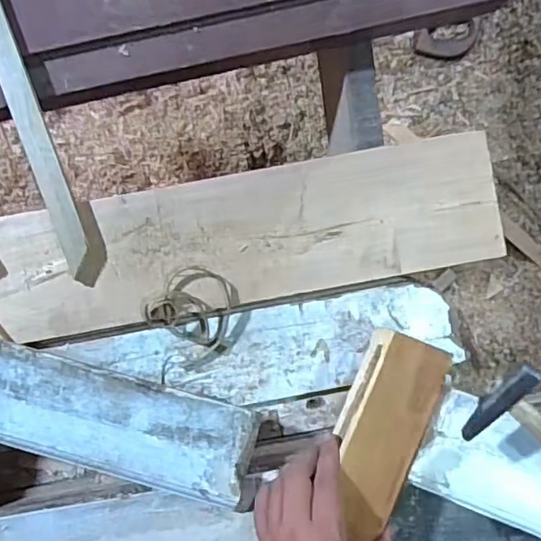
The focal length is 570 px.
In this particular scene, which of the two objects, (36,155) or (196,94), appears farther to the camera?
(196,94)

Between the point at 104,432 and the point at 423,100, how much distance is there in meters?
0.882

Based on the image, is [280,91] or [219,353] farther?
[280,91]

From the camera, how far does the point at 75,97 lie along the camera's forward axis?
0.521m

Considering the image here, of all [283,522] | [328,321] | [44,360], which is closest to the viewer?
[283,522]

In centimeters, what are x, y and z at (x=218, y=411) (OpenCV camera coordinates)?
(-4.5, 12.2, 48.3)

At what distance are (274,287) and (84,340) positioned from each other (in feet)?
0.616

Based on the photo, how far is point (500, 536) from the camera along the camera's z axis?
0.520 metres

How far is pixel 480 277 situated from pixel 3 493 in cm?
87.8

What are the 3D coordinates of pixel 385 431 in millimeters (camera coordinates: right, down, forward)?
(94, 132, 468)

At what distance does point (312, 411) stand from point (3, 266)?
12.55 inches

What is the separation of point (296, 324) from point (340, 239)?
8.9cm

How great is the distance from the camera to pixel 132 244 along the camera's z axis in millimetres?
513

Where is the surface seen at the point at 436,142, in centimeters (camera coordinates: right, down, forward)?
(15.0, -11.5, 53.1)

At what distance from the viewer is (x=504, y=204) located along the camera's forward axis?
110.2 centimetres

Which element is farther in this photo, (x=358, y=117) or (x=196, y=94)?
(x=196, y=94)

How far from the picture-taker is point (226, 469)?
47.8 cm

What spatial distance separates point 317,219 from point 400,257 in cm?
8.5

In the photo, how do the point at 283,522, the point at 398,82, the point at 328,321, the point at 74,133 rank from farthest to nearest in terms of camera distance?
the point at 398,82 → the point at 74,133 → the point at 328,321 → the point at 283,522

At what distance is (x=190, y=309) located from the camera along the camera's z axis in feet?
1.708

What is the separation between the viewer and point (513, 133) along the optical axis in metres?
1.101

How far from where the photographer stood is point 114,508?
48.3cm

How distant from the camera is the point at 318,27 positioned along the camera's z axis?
524mm
